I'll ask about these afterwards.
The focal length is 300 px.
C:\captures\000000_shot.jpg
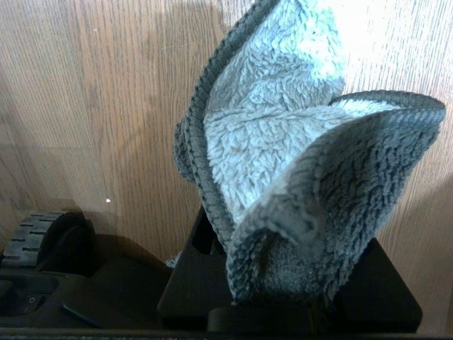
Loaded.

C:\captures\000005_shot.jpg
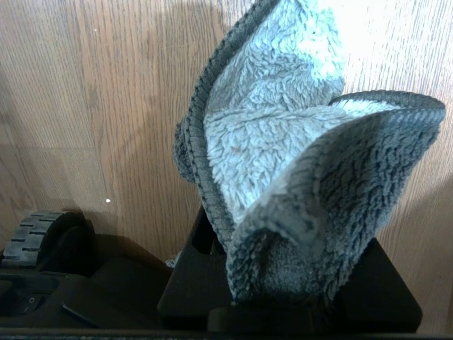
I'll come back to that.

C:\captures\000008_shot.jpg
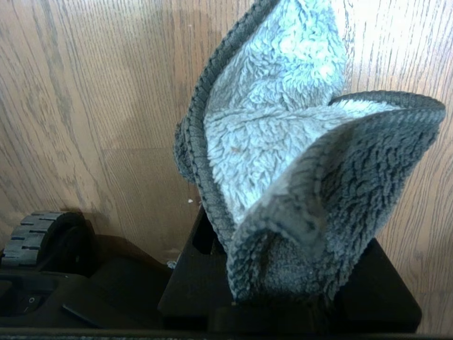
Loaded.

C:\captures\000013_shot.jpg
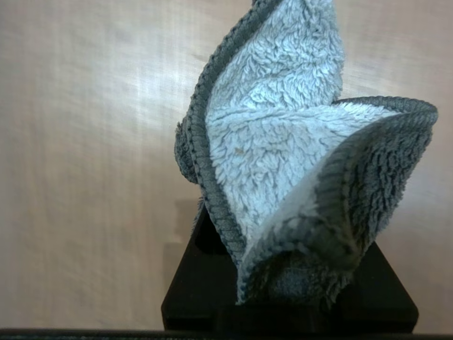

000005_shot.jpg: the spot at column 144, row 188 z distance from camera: 541 mm
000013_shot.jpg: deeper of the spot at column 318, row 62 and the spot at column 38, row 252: the spot at column 38, row 252
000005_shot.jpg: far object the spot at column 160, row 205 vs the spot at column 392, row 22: the spot at column 160, row 205
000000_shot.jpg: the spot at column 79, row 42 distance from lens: 455 mm
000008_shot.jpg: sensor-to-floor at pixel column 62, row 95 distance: 489 mm
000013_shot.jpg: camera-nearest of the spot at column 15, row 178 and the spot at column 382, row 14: the spot at column 382, row 14
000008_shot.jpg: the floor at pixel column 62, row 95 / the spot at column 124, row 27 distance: 147 mm
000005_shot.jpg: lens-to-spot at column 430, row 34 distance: 428 mm
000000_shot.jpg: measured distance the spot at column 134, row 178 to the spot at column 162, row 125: 112 mm
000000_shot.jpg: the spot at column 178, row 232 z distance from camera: 568 mm
